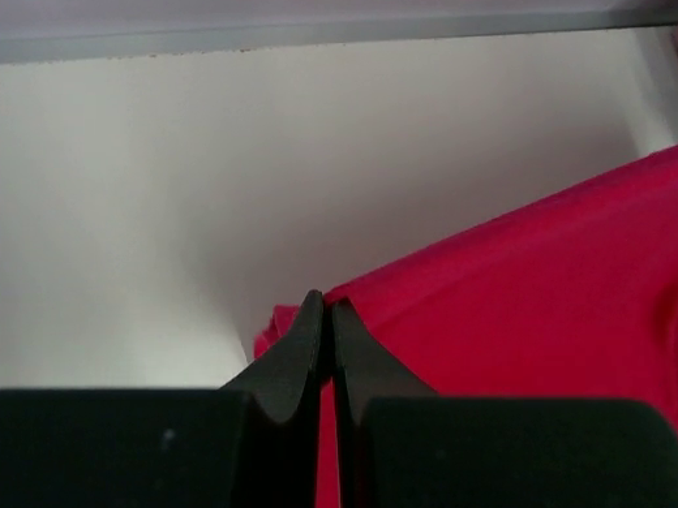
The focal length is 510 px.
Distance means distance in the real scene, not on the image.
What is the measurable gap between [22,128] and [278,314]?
0.22 metres

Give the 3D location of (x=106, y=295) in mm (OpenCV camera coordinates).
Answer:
(-158, 28, 346)

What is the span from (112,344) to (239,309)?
0.289ft

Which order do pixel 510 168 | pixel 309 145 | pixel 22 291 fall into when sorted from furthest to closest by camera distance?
pixel 510 168
pixel 309 145
pixel 22 291

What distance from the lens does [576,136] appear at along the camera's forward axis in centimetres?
54.8

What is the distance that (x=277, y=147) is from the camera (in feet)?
1.37

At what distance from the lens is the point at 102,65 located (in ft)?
1.24

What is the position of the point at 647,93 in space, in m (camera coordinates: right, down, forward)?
(0.373, -0.194, 0.610)

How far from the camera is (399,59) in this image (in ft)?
1.58

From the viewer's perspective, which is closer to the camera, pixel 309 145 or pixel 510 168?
pixel 309 145

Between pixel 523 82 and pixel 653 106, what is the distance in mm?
198

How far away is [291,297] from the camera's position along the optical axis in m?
0.39

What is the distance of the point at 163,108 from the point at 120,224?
0.320 ft

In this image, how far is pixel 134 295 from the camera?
353mm

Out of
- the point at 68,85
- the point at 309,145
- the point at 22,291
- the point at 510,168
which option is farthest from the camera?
the point at 510,168

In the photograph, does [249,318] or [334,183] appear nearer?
[249,318]

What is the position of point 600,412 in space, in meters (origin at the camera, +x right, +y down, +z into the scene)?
(0.018, 0.011, 0.035)

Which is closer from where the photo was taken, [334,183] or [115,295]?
[115,295]

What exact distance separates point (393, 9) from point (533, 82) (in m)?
0.17

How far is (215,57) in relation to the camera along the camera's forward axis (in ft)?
1.36

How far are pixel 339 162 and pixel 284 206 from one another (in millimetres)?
65

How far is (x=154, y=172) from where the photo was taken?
376mm

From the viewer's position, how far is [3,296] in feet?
1.06
